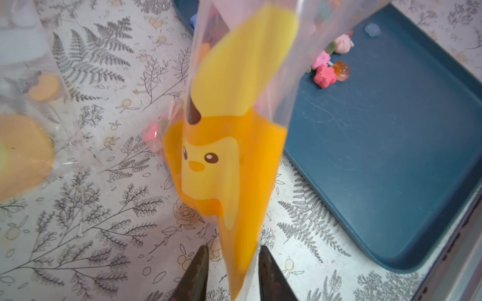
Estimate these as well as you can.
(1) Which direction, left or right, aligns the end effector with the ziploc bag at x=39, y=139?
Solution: left
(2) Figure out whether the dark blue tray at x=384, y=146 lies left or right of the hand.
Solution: right
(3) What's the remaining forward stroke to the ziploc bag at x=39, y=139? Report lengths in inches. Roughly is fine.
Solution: 3 in
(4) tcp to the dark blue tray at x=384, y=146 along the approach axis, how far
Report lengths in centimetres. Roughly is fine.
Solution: 10 cm
